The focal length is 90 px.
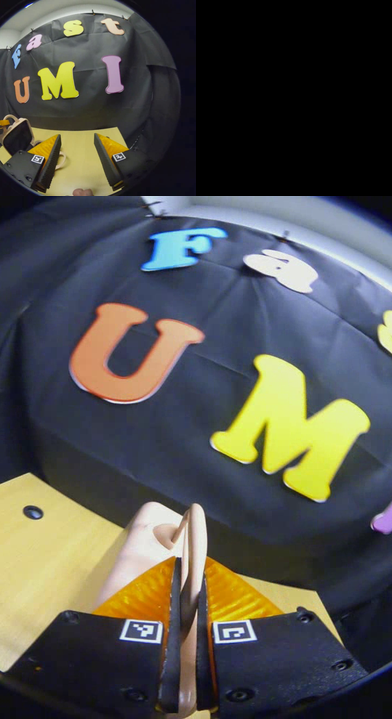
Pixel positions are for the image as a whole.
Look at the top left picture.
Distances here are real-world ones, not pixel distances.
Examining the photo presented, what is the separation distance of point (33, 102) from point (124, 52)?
3.246ft

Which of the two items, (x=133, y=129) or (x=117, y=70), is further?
(x=133, y=129)

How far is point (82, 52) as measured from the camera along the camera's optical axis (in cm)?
64.7

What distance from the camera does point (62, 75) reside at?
679mm

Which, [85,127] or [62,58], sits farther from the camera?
[85,127]

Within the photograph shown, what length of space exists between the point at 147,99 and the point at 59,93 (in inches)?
32.48

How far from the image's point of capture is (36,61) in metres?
0.621

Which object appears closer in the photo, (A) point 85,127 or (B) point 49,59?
(B) point 49,59

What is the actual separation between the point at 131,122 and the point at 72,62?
0.825 meters

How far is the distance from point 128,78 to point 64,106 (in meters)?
0.621

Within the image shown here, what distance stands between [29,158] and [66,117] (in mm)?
760

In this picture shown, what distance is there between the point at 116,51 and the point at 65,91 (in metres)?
0.582

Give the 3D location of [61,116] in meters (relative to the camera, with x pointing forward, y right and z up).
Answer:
(0.758, -0.332, -0.196)

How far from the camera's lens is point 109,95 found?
2.428 feet

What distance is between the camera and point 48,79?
67.6cm

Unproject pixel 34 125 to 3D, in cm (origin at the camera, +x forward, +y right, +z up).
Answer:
(75.5, -67.5, -34.3)

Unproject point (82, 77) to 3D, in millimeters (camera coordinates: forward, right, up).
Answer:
(696, -118, 191)

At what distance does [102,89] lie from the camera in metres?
0.725

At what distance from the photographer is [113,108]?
2.526 feet

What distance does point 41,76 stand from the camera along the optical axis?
660mm

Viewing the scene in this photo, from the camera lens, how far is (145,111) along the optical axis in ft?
2.659
